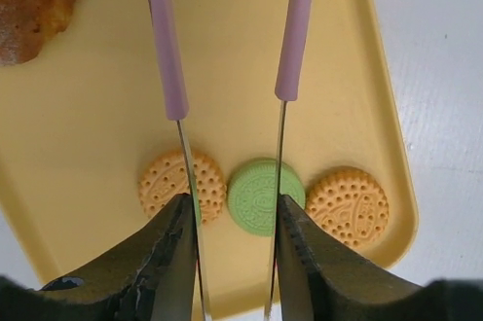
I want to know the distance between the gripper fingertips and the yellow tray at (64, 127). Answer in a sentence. The straight-line distance between the gripper tips and the yellow tray is 13.4 cm.
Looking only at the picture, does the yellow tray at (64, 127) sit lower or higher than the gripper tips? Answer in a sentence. In the picture, the yellow tray at (64, 127) appears higher than the gripper tips.
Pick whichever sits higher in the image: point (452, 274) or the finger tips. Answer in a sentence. In the image, the finger tips appear higher than point (452, 274).
